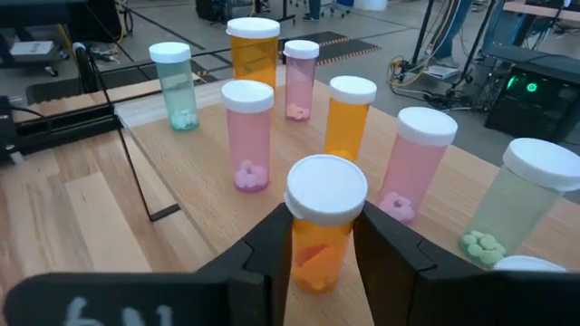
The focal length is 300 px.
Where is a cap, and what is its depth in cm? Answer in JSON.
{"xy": [426, 126], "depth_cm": 13.2}
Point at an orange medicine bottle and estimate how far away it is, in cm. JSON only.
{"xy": [324, 196], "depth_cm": 9.3}
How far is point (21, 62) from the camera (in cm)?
283.5
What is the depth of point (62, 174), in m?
0.407
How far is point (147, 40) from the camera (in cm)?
385.7
